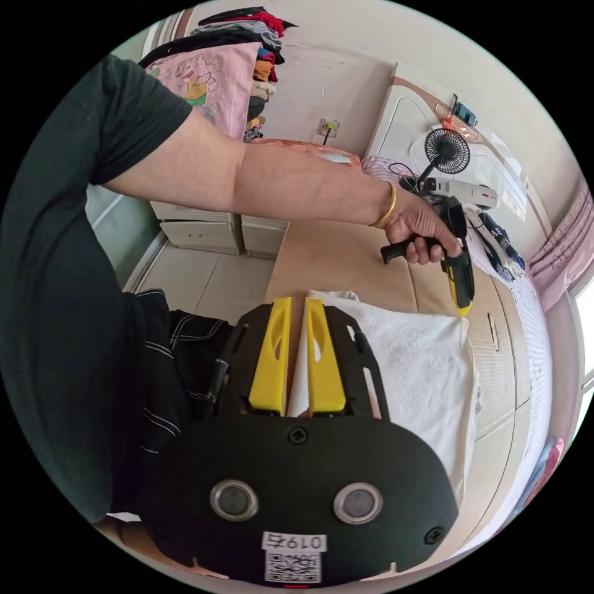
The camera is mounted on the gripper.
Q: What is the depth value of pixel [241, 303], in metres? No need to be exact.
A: Seen from the camera, pixel [241, 303] lies at a depth of 1.27 m.
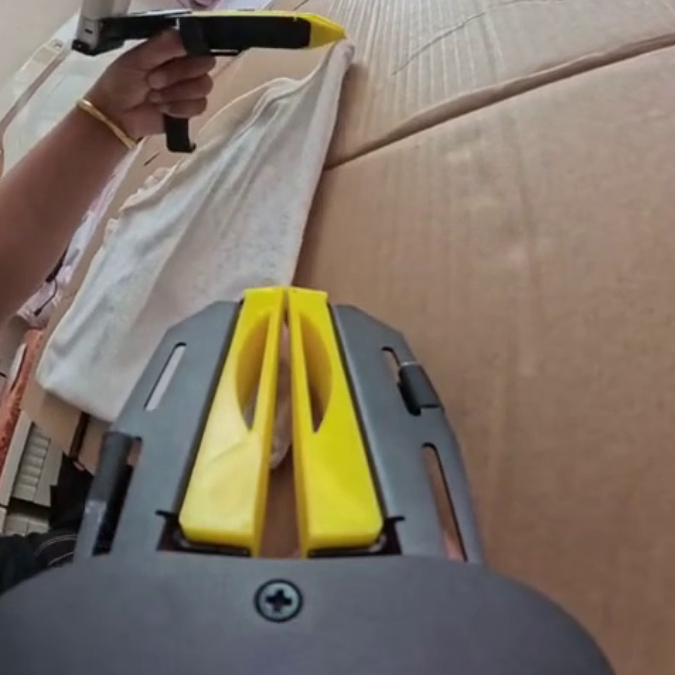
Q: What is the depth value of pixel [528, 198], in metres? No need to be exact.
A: Seen from the camera, pixel [528, 198] lies at a depth of 0.21 m.
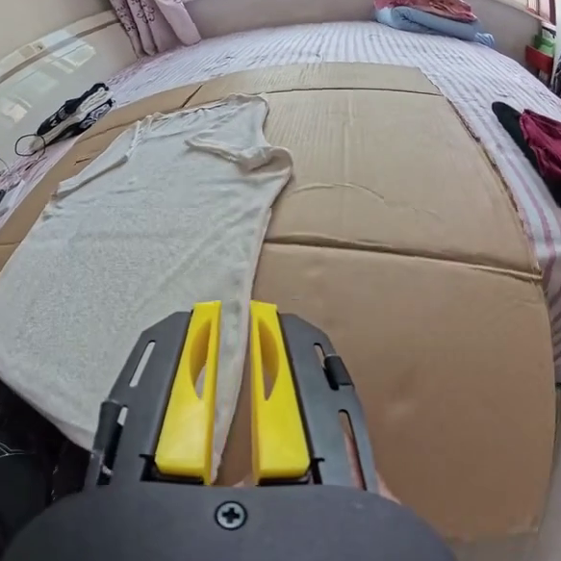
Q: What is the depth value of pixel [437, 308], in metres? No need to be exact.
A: Seen from the camera, pixel [437, 308] lies at a depth of 0.33 m.
